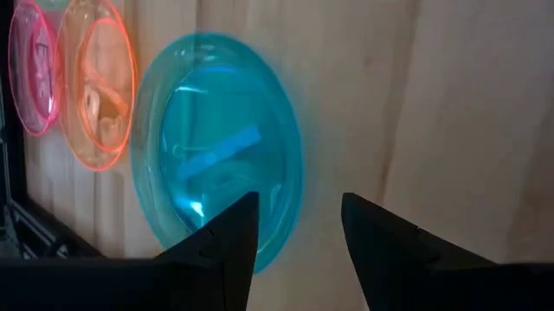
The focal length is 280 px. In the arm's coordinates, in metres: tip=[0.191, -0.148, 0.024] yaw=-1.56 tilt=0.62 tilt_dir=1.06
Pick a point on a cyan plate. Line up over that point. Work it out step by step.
Cyan plate: at (216, 147)
Going straight down, the gripper lands at: (344, 190)
Error right in the image ~ -0.090 m
Error up in the image ~ 0.022 m
Image right, in the arm's axes = (cos(yaw), sin(yaw)) = (cos(-1.56), sin(-1.56)) = (0.011, -1.000)
Image up, in the arm's axes = (-sin(yaw), cos(yaw)) = (1.000, 0.011)
Move = error right * image right + error up * image up = -0.090 * (0.011, -1.000) + 0.022 * (1.000, 0.011) = (0.021, 0.090) m
Goal = tip + move = (0.191, -0.148) + (0.021, 0.090) = (0.212, -0.058) m
Distance to move = sqrt(0.021**2 + 0.090**2) = 0.092 m
Lined up to begin with (within 0.02 m)? 0.092 >= 0.02, so no
